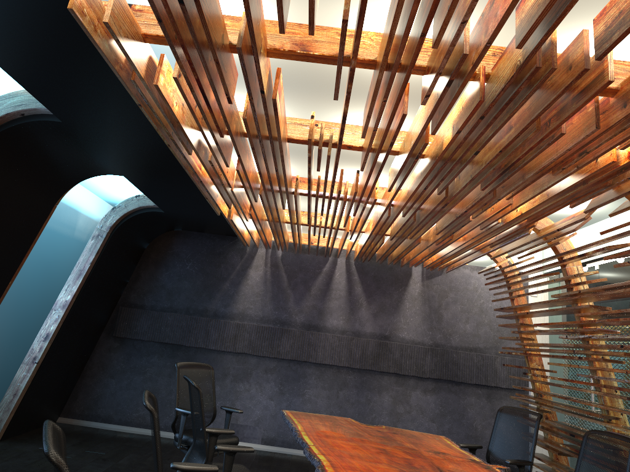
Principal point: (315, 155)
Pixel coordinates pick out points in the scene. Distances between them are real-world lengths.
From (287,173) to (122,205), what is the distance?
12.0 ft

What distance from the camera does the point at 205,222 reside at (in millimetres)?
7918

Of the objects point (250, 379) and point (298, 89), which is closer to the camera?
point (298, 89)

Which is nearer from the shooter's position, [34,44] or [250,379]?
[34,44]

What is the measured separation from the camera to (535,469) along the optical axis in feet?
25.7

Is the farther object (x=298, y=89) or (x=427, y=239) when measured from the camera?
(x=427, y=239)

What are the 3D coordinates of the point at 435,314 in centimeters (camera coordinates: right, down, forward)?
(192, 254, 857)

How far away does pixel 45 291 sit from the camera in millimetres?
8197

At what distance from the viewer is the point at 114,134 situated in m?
4.49

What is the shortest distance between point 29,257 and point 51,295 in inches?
42.3

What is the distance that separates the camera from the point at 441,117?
306 cm

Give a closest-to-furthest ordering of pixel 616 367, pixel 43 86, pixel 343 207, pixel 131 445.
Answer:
1. pixel 43 86
2. pixel 343 207
3. pixel 616 367
4. pixel 131 445

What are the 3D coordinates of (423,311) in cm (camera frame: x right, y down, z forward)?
(173, 249, 859)

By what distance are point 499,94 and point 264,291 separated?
6.66 meters

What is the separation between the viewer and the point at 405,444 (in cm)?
500

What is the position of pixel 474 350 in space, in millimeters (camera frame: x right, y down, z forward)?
(2489, 3051, 8413)

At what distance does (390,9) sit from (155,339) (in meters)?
7.47

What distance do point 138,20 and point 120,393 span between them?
7036 millimetres

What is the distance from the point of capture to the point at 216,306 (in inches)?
337

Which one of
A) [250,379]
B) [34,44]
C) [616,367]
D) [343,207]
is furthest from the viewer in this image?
[250,379]

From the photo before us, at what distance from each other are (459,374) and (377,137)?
19.4ft

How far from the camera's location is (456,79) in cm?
280

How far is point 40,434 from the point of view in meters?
7.13
